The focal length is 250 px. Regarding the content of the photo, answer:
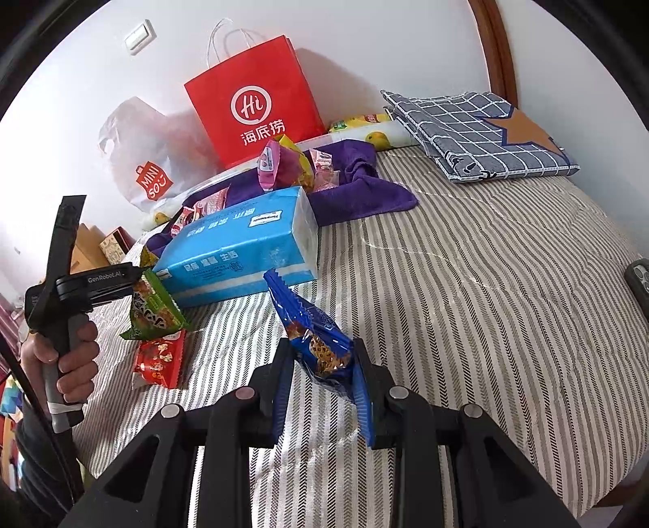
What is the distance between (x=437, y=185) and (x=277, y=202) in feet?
0.655

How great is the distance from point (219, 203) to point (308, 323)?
270mm

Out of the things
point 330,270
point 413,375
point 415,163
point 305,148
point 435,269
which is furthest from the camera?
point 305,148

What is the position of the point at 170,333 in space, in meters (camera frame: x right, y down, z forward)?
(-0.141, 0.048, 0.202)

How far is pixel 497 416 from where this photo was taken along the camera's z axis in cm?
9.6

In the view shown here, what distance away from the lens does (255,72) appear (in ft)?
1.079

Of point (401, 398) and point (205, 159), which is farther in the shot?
point (205, 159)

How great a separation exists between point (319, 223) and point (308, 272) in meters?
0.086

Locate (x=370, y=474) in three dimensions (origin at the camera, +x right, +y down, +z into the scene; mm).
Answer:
(26, 99, 100)

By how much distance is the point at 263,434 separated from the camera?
65 mm

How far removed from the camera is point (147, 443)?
0.049 meters

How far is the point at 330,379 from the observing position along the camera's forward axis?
0.360 ft

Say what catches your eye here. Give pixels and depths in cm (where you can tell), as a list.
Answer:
- phone (641, 280)
- folded checked cloth (479, 130): 29.3 cm
- blue snack packet (312, 329): 11.2 cm
- striped bed (487, 305): 14.2 cm

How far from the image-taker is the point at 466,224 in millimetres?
205

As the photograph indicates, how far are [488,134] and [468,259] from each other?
0.936ft

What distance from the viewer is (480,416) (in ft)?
0.197

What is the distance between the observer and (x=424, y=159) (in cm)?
33.5

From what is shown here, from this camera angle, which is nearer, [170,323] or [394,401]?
[394,401]
